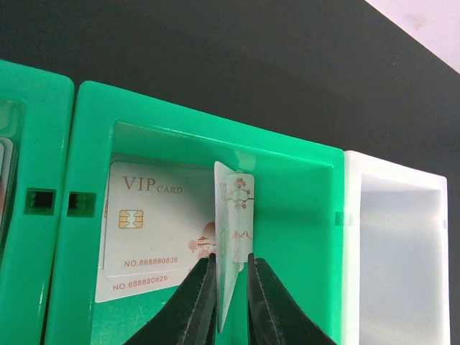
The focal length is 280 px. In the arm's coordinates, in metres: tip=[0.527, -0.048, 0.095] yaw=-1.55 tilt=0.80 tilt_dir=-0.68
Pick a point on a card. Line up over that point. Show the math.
Card: at (160, 229)
Going straight down, the gripper lands at: (170, 251)
Offset right in the picture: about -0.006 m
Offset up in the picture: about 0.011 m
Picture right, in the arm's axes = (cos(yaw), sin(yaw)) = (cos(-1.55), sin(-1.55)) = (0.021, -1.000)
Picture up, in the arm's axes = (-sin(yaw), cos(yaw)) = (1.000, 0.021)
Move = offset right * picture right + offset up * picture up = -0.006 * (0.021, -1.000) + 0.011 * (1.000, 0.021) = (0.011, 0.006) m
Goal = tip + move = (0.527, -0.048) + (0.011, 0.006) = (0.538, -0.042) m
Distance to move = sqrt(0.011^2 + 0.006^2) = 0.013 m
Lined up to begin with (within 0.02 m)? 0.013 < 0.02, so yes
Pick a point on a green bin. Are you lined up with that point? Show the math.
Green bin: at (297, 172)
Going straight down, the gripper lands at: (170, 251)
Offset right in the picture: about 0.055 m
Offset up in the picture: about 0.041 m
Picture right, in the arm's axes = (cos(yaw), sin(yaw)) = (cos(-1.55), sin(-1.55)) = (0.021, -1.000)
Picture up, in the arm's axes = (-sin(yaw), cos(yaw)) = (1.000, 0.021)
Move = offset right * picture right + offset up * picture up = 0.055 * (0.021, -1.000) + 0.041 * (1.000, 0.021) = (0.042, -0.054) m
Goal = tip + move = (0.527, -0.048) + (0.042, -0.054) = (0.569, -0.102) m
Distance to move = sqrt(0.042^2 + (-0.054)^2) = 0.068 m
Lined up (within 0.02 m)? 0.068 >= 0.02, so no
